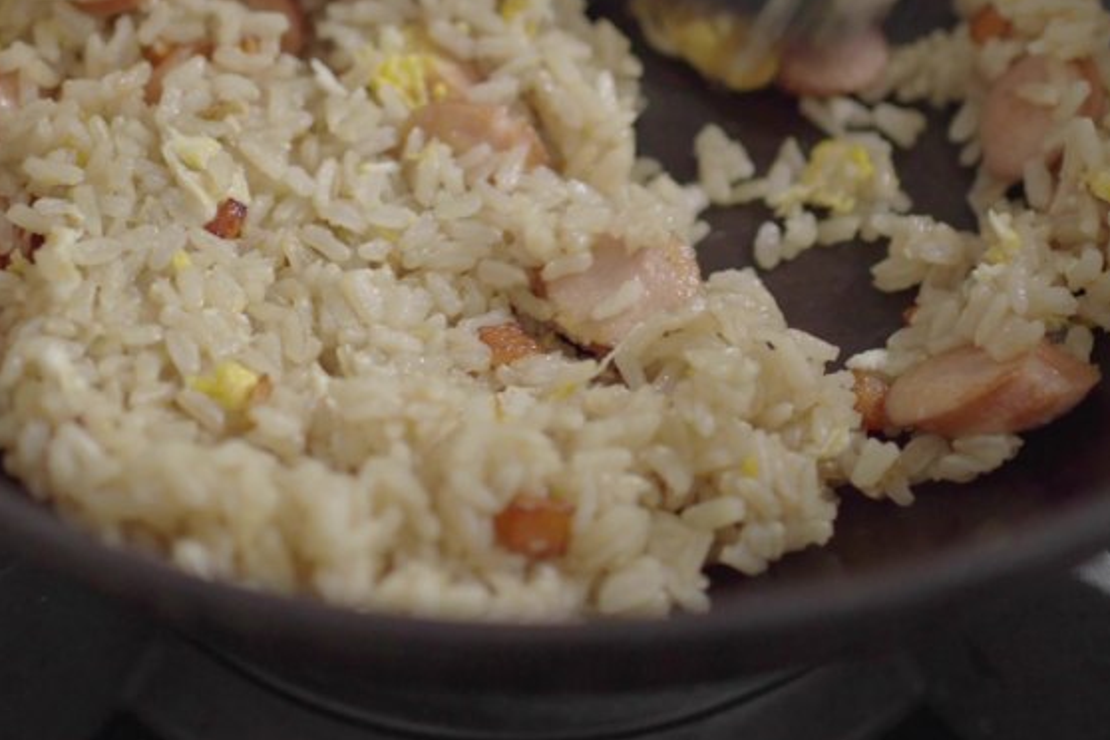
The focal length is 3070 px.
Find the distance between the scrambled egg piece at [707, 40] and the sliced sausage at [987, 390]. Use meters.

0.090 meters

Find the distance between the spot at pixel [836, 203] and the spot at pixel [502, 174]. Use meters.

0.055 meters

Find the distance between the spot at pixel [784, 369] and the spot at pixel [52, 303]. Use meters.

0.107 meters

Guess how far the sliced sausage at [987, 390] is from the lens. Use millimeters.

446 millimeters

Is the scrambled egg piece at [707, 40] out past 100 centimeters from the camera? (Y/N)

N

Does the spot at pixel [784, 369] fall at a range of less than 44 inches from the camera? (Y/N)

Y

